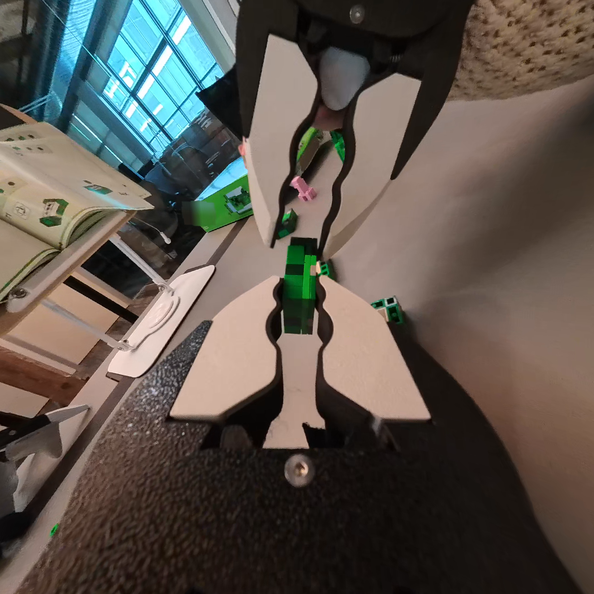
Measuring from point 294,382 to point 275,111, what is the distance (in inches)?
7.05

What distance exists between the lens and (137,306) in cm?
317.2

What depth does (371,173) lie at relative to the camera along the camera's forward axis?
0.409 ft

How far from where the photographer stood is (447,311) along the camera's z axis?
0.170 meters

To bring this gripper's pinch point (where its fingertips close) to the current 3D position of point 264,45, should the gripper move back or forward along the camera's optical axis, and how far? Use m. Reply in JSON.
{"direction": "back", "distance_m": 0.036}

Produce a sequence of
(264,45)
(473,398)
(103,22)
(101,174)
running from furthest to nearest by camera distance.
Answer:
(103,22) → (101,174) → (473,398) → (264,45)

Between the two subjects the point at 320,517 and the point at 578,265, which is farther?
the point at 578,265

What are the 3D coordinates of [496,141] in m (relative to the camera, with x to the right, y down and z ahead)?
(0.201, -0.157, 0.252)

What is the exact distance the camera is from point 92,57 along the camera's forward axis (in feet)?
13.550

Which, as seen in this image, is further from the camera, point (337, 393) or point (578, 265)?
point (578, 265)

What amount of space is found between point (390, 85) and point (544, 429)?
16.8 centimetres

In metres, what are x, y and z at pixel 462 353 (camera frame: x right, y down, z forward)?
(0.098, 0.033, 0.148)

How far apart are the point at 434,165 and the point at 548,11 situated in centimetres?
15.0

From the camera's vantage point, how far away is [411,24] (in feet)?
0.332

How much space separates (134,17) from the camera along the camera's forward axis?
3753 millimetres

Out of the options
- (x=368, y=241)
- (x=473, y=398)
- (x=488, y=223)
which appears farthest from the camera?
(x=368, y=241)

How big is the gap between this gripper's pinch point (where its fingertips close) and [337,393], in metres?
0.084

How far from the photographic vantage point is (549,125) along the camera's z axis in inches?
8.81

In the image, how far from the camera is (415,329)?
0.572ft

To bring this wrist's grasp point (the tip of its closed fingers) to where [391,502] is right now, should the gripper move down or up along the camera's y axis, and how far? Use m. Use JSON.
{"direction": "down", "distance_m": 0.046}

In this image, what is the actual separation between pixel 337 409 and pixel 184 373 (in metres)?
0.046

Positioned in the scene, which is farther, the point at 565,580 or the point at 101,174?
the point at 101,174

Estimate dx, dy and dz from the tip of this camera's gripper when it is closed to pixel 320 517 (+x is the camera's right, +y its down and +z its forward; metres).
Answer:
(0.003, 0.048, -0.100)

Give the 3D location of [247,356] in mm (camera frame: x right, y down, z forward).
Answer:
(-16, 19, 80)

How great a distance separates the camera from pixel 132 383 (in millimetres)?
364

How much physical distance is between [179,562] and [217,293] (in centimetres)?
37.8

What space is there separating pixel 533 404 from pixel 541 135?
245 millimetres
